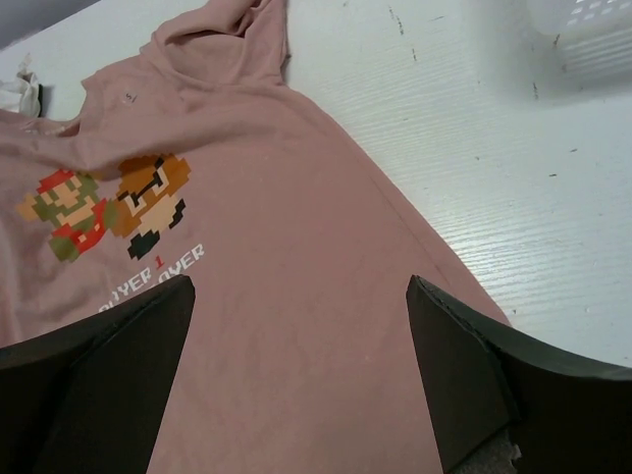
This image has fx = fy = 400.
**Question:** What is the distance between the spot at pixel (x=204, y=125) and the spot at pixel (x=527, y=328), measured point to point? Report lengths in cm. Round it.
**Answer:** 34 centimeters.

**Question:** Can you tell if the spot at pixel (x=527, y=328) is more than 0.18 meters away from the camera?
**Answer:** Yes.

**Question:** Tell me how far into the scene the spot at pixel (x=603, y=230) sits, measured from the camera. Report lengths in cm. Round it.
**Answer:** 25 centimeters.

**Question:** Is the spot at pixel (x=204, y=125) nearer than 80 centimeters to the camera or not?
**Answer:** Yes.

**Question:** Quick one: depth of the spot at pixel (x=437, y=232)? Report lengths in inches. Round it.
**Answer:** 12 inches.

